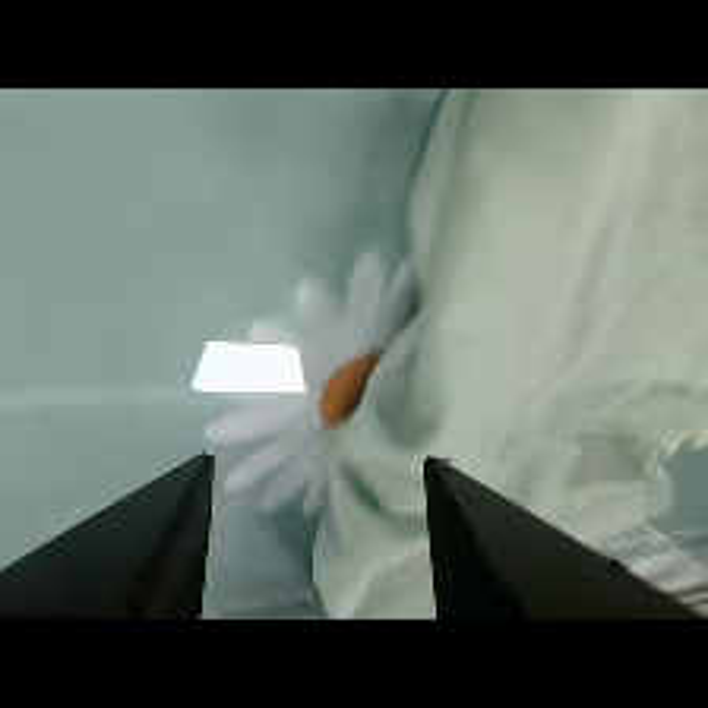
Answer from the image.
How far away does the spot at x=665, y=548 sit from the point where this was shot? 480 millimetres
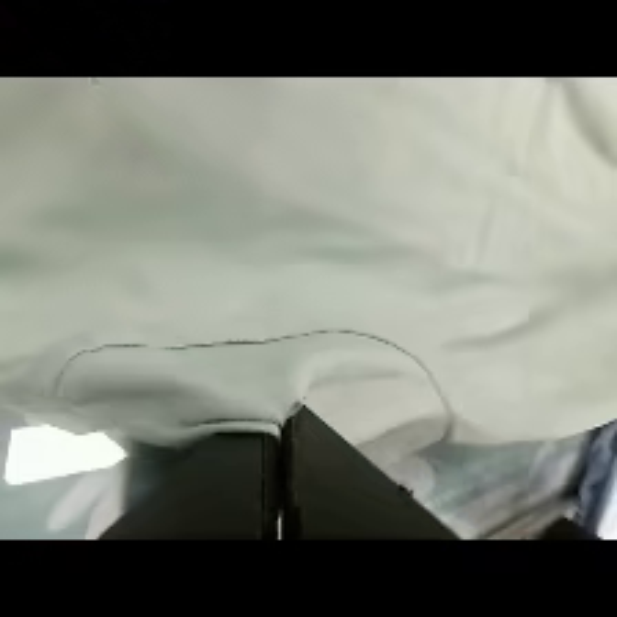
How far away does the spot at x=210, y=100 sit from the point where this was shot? 222 millimetres
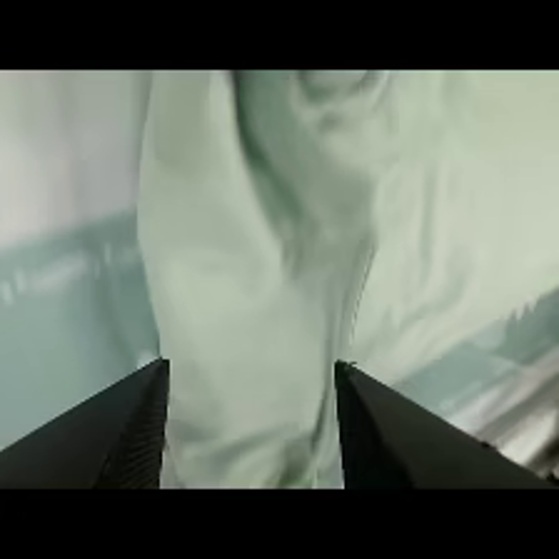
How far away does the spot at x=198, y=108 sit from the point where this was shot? 249 millimetres
